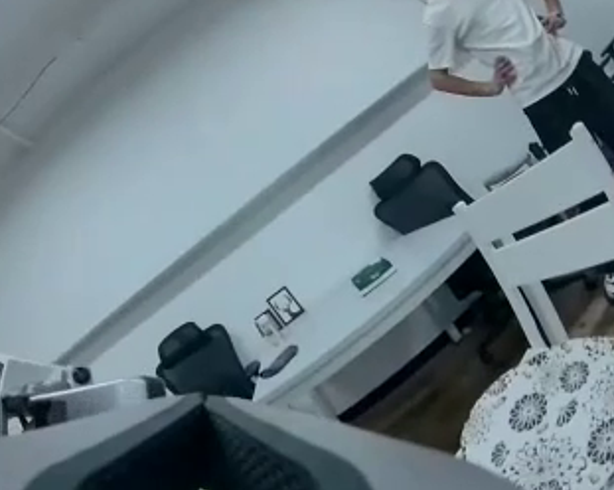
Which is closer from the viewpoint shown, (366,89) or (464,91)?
(464,91)

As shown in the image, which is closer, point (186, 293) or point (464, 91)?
point (464, 91)

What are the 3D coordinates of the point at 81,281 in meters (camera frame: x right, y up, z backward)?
(-1.381, -0.229, -1.497)

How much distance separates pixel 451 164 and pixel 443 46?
0.885 metres

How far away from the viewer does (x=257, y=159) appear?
171.8 centimetres

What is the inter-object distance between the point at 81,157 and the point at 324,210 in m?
1.634

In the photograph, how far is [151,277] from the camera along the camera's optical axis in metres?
1.560

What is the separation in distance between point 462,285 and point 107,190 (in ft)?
6.628

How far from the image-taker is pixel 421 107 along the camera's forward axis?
193.8 cm

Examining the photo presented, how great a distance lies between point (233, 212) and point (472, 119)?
5.642 feet

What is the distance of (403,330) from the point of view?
1745 mm

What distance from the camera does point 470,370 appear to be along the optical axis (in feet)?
4.515

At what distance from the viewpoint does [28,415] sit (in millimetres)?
122

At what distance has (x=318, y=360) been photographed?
2.586ft

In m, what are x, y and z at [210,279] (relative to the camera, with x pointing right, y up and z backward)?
(-0.561, -0.205, -1.679)

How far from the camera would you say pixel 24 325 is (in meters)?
1.401

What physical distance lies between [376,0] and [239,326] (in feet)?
8.291

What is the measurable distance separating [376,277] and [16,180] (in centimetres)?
241.6

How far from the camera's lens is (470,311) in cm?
178.8

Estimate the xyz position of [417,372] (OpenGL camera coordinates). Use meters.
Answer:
(0.670, -0.726, -1.697)
